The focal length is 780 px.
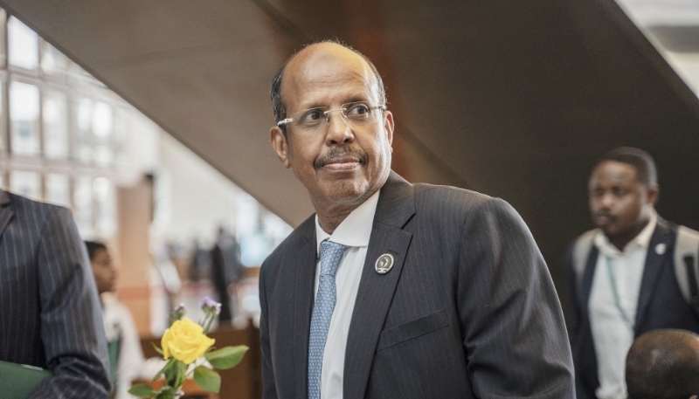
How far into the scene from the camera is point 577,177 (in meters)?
3.84

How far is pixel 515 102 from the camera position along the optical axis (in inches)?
140

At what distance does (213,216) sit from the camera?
23547 millimetres

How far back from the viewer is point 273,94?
1820 millimetres

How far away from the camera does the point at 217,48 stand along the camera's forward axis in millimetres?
3486

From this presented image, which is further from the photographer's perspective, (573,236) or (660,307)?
(573,236)

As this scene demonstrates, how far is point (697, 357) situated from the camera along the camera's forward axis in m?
2.06

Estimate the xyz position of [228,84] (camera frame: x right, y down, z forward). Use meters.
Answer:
(-0.57, -0.55, 3.70)

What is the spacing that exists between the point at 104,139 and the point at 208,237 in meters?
10.6

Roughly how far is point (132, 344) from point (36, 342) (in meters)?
2.36

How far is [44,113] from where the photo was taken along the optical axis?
338 inches

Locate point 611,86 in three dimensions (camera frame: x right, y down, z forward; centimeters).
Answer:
(112, -48, 334)

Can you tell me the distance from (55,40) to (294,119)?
7.32 ft

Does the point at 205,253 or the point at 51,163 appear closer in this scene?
the point at 51,163

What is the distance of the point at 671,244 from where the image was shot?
292 cm

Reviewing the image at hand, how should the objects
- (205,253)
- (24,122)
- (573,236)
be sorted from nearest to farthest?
(573,236)
(24,122)
(205,253)

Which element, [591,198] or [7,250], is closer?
[7,250]

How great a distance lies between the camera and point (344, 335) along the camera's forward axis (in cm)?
152

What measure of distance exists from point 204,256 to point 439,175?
11791 mm

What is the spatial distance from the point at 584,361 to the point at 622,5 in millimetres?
1364

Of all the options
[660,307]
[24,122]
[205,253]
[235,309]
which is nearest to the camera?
[660,307]

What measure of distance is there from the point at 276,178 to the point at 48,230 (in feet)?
7.62

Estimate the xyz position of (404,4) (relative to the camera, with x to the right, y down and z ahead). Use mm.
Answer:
(217, -775, 3102)
